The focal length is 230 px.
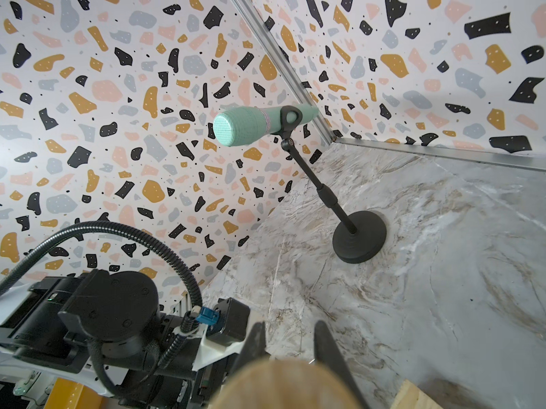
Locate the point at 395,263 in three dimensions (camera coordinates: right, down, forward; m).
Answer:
(0.216, 0.096, 0.388)

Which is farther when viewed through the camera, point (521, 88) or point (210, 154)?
point (210, 154)

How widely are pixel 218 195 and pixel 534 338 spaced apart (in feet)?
2.46

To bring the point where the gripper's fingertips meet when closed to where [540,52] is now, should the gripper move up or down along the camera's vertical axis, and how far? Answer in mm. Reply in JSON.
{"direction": "up", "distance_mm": 230}

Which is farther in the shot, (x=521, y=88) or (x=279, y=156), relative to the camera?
(x=279, y=156)

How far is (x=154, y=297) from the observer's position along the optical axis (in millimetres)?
217

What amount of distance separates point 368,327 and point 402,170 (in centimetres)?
32.9

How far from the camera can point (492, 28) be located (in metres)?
0.29

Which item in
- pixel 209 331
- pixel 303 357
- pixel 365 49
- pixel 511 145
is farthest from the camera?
pixel 365 49

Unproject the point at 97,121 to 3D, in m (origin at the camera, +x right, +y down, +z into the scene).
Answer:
(-0.458, -0.203, 0.639)

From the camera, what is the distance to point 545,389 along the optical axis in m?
0.21

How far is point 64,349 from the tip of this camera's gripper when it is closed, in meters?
0.27

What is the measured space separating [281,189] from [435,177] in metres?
0.52

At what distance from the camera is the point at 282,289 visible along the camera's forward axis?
53.7 centimetres

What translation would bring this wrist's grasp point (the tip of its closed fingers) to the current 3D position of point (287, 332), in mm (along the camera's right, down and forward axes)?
(22, 187, 361)

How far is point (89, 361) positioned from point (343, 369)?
0.28 m

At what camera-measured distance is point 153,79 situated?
0.65 meters

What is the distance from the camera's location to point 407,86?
45.0cm

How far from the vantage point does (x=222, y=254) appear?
33.50 inches

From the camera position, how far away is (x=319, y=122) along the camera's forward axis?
809 mm

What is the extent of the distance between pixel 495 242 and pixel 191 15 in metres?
0.82

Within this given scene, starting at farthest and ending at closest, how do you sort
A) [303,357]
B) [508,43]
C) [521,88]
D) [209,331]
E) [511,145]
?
[511,145]
[521,88]
[508,43]
[209,331]
[303,357]

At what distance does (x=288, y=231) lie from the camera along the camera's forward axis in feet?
2.17

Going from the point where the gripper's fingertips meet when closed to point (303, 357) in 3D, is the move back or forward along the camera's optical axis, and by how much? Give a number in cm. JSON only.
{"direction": "back", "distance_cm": 2.3}

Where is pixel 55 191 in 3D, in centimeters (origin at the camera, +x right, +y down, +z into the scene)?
(-56.8, -3.2, 65.0)

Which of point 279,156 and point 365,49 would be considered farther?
point 279,156

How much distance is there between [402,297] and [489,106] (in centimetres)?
33.0
